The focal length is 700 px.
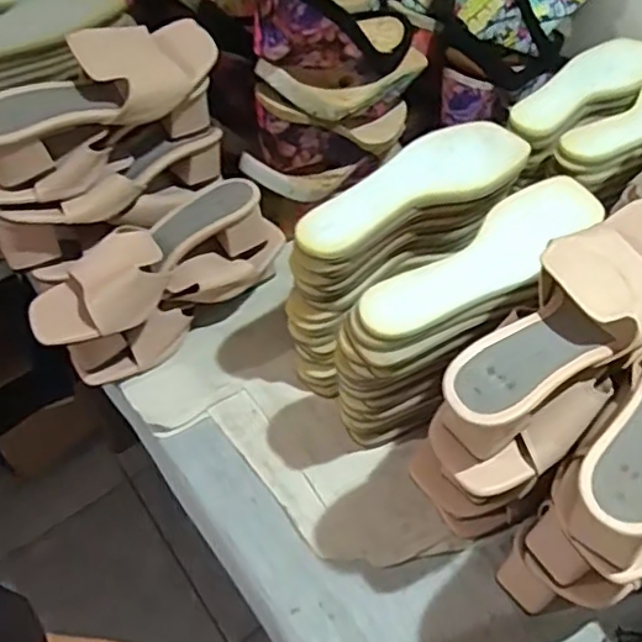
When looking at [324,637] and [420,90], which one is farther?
[420,90]

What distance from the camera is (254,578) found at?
0.611 meters

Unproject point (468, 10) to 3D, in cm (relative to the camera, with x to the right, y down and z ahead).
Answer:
(16.1, -34.0, 72.7)

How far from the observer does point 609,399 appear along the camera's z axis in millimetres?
480

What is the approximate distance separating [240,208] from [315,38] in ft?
0.579

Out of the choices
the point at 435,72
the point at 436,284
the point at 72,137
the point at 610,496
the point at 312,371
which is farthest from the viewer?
the point at 435,72

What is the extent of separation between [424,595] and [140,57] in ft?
1.792

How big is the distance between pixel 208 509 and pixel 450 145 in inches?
15.63

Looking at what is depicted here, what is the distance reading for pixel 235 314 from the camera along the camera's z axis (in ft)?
2.623

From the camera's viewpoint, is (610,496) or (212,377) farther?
(212,377)

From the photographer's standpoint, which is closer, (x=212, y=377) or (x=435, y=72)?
(x=212, y=377)

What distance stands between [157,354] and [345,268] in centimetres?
25.2

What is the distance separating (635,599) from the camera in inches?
23.37

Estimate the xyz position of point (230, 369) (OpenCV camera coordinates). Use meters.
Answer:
(-0.092, 0.049, 0.740)

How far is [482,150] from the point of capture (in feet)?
2.057

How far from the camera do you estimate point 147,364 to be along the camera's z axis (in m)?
0.732

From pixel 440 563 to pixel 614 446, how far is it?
246mm

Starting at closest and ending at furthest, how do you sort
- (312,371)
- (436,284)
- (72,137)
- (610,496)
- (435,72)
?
(610,496) → (436,284) → (72,137) → (312,371) → (435,72)

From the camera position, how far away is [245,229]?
701 mm

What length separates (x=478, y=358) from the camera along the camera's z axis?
46.2 cm

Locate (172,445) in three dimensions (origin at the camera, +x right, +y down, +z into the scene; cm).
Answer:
(-13.9, 11.6, 69.0)

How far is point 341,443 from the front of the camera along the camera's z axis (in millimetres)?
679

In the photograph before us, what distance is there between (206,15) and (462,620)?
2.044 feet
